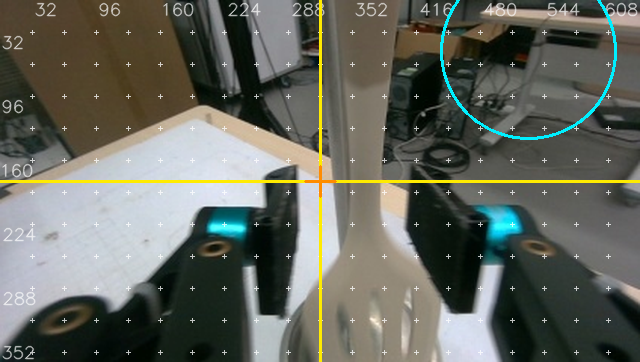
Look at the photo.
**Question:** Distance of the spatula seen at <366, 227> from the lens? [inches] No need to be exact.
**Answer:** ~5 inches

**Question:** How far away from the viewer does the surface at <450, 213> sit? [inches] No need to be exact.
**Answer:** ~3 inches

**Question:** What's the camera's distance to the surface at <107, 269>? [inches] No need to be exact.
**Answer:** ~16 inches

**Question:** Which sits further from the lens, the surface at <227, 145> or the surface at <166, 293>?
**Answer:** The surface at <227, 145>

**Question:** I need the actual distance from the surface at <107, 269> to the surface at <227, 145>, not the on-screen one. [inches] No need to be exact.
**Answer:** ~12 inches

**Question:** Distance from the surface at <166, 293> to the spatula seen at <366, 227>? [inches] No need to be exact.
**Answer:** ~3 inches

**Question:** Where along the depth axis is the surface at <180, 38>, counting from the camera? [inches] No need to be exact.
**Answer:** ~83 inches

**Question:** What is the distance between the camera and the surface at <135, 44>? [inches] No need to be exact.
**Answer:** ~68 inches

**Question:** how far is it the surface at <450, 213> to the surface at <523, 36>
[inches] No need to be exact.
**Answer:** ~107 inches

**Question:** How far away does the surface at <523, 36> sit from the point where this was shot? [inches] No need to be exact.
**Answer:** ~87 inches

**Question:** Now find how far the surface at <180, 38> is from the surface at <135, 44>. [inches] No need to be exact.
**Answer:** ~18 inches

